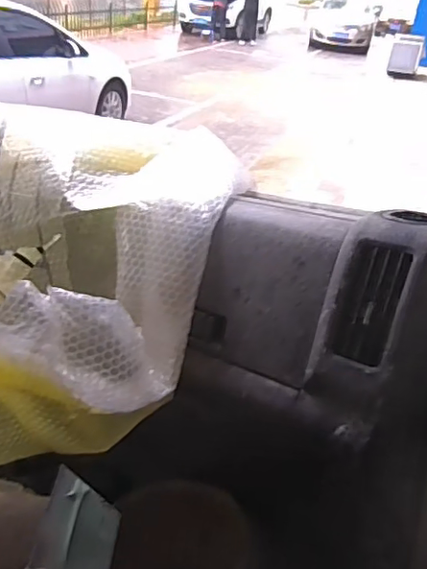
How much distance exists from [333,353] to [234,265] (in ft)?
0.51

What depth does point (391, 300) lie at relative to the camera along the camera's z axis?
515mm

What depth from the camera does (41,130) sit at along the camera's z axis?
833mm

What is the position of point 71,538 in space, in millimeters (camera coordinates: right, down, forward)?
(-115, 205, 426)

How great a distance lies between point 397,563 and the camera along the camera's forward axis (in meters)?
0.75

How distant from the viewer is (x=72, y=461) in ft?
4.01

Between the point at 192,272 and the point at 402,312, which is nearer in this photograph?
the point at 402,312

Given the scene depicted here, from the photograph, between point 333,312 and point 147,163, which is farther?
point 147,163

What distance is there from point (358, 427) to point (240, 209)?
0.916ft

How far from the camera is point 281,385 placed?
0.59m

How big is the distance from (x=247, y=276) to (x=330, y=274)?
10.1cm

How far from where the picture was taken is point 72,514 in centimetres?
43.9

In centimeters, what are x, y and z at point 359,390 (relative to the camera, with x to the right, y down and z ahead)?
(14.0, 10.2, 52.6)

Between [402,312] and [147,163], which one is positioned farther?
[147,163]

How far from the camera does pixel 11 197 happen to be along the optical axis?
748mm

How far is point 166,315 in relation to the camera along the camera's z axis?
62.3cm

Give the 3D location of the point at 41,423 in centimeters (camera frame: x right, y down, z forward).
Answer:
(-21.6, 17.5, 67.1)

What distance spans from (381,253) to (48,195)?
43.3 centimetres

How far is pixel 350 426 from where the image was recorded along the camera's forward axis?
0.54 metres

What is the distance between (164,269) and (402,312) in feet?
0.88

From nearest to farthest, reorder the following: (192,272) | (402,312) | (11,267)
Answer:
1. (402,312)
2. (11,267)
3. (192,272)

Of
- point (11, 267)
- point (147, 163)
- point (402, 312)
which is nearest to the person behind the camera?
point (402, 312)

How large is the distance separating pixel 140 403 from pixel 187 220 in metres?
0.22
